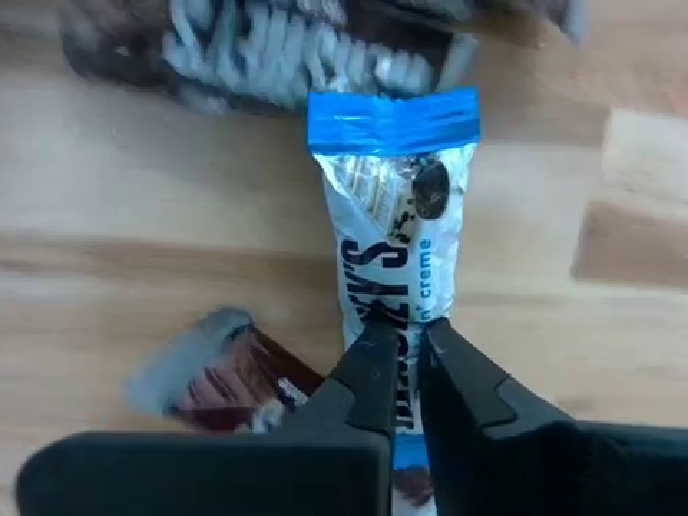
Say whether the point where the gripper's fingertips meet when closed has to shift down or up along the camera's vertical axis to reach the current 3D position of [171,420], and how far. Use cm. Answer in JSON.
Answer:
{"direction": "down", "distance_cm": 2.1}

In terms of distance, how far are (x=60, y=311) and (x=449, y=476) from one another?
0.302 feet

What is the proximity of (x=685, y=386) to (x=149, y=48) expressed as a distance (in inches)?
6.31

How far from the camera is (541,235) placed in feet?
0.370

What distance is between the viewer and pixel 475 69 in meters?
0.102

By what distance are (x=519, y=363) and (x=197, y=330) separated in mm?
83

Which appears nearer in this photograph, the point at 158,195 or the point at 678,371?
the point at 158,195

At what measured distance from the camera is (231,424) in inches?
4.41

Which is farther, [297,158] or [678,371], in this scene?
[678,371]

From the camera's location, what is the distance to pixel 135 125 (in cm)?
10.0

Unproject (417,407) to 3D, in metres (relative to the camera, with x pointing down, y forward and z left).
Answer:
(0.030, 0.091, -0.015)

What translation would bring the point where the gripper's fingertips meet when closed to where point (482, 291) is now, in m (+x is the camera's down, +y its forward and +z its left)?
(-0.011, 0.006, -0.020)

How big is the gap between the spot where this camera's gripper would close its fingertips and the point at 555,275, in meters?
0.043

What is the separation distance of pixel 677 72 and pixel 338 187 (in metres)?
0.086

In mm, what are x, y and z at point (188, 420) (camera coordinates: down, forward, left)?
(39, 113, 38)

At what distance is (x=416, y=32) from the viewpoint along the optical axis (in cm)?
9.4

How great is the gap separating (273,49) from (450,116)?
0.118ft

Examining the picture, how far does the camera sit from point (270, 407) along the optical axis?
0.112 m

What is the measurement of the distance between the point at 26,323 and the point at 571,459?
116 millimetres

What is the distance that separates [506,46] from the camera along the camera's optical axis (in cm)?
10.1

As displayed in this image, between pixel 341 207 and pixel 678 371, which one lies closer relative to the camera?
pixel 341 207

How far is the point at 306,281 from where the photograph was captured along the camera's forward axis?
111 millimetres

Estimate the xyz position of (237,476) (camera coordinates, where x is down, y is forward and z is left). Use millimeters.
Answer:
(17, 35, 8)

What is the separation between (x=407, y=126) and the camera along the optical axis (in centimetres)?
8.7

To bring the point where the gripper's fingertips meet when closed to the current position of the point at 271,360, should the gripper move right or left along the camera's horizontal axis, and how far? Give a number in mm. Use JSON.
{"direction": "left", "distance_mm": 32}
